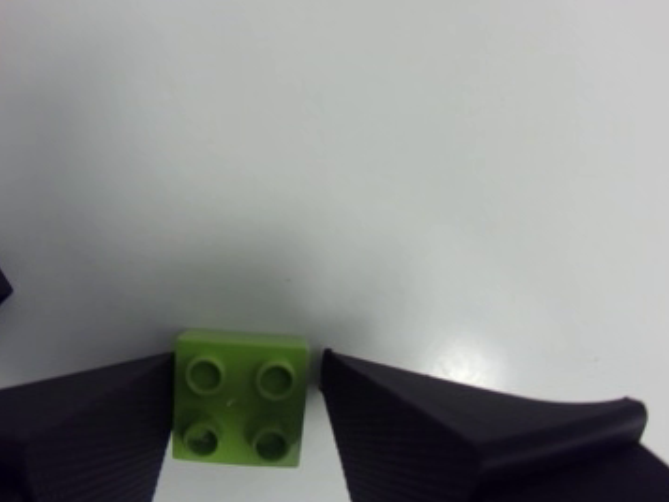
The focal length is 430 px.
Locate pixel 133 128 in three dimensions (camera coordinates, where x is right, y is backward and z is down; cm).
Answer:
(-5.7, -11.0, -3.6)

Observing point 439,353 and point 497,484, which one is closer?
point 497,484

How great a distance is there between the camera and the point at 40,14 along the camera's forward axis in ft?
0.346

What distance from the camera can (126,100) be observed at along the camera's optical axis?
11.0cm

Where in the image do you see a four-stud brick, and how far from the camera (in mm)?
(240, 399), 108 mm

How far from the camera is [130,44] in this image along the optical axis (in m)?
0.111

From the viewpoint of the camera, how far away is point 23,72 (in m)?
0.104

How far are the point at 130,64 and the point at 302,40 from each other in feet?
0.178

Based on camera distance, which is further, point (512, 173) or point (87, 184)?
point (512, 173)

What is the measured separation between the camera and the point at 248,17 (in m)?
0.119

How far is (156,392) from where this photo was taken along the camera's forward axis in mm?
93

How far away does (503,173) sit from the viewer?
0.430 ft

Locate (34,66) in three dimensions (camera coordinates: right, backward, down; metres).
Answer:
(-0.095, -0.105, -0.062)

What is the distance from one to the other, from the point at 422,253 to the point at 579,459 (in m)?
0.079

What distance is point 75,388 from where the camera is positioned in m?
0.069

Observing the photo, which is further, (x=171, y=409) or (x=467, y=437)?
(x=171, y=409)

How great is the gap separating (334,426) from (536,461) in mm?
70

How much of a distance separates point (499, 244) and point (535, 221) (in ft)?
0.056
